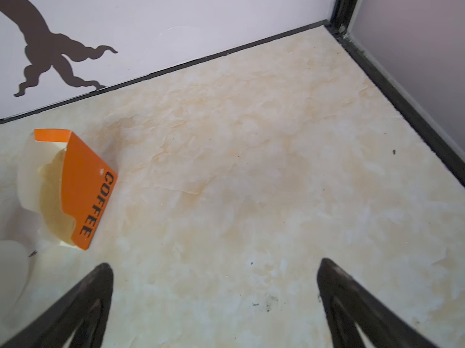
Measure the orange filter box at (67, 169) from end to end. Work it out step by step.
Actual size ≈ 11.0 cm
Edges: (44, 224), (81, 139)
Size in the image = √((81 − 44)² + (224 − 139)²) = 93 px
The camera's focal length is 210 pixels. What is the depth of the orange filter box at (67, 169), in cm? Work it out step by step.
Distance from the camera = focal length × actual size ÷ size in the image = 210 × 11.0 ÷ 93 = 24.8 cm
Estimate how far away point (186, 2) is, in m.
0.406
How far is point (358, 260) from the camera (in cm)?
22.9
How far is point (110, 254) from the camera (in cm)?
28.1
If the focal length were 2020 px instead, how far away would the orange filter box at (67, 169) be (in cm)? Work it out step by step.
Distance from the camera = focal length × actual size ÷ size in the image = 2020 × 11.0 ÷ 93 = 238.9 cm
